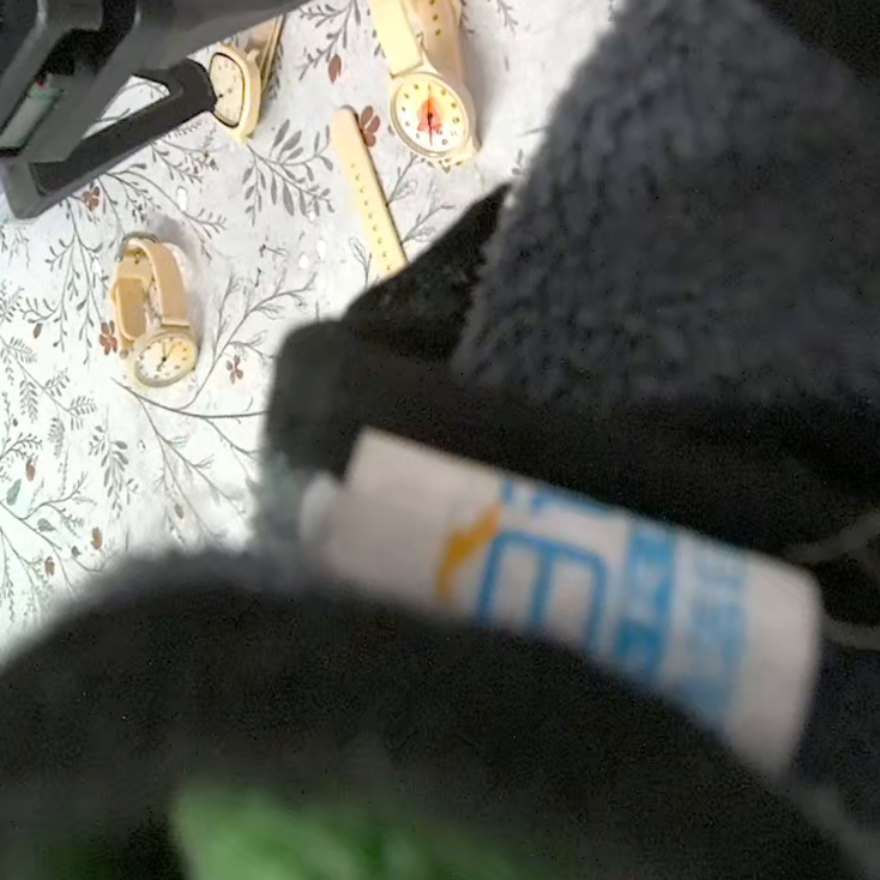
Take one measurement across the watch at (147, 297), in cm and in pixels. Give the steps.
Physical span ≈ 7.3 cm
Endpoints: (133, 236), (169, 385)
Span in the image = √((169 - 133)² + (385 - 236)²) = 153 px
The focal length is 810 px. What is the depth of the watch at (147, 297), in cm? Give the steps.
Distance = focal length × physical span / span in the image = 810 × 7.3 / 153 = 38.6 cm
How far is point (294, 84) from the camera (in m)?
0.35
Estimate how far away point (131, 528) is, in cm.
43.1
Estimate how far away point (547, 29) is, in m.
0.28
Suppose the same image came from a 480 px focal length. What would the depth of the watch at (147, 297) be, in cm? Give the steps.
Distance = focal length × physical span / span in the image = 480 × 7.3 / 153 = 22.9 cm
